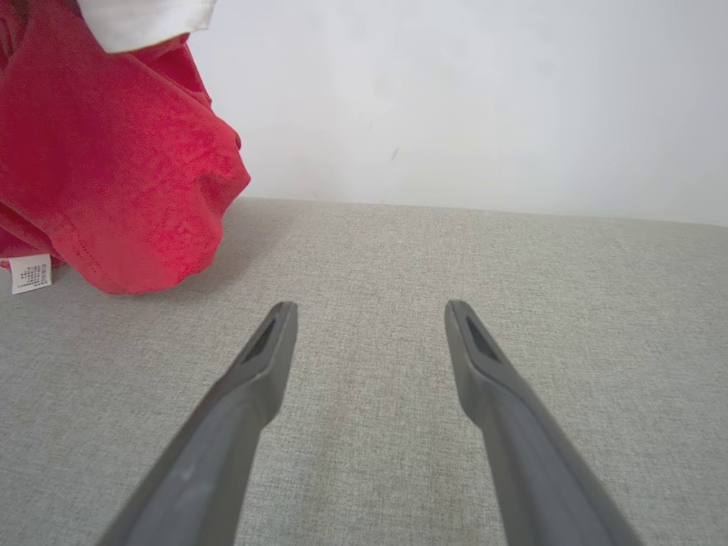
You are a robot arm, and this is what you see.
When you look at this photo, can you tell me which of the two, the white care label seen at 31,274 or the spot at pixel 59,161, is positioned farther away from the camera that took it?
the white care label seen at 31,274
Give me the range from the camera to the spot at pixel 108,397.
approx. 0.197 metres
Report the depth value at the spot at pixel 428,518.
approx. 0.151 metres
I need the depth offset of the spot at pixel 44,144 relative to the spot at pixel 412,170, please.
approx. -0.314 metres
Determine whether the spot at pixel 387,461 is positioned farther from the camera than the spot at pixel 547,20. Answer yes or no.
no
